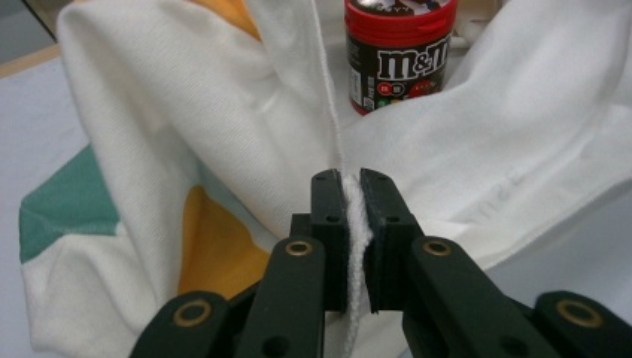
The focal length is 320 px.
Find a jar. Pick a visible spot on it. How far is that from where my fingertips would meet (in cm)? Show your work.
Where the fingertips would meet: at (343, 200), depth ≈ 11.4 cm
Jar: at (398, 51), depth ≈ 17.7 cm
Forward = object depth − fingertip depth = 17.7 − 11.4 = 6.3 cm
Right of the fingertips ≈ 3.6 cm
Down from the fingertips ≈ -7.7 cm
Distance = √(forward² + right² + down²) = √(6.3² + 3.6² + (-7.7)²) = 10.6 cm
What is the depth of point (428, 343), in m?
0.068
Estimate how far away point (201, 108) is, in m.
0.128
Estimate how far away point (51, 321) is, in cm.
14.9
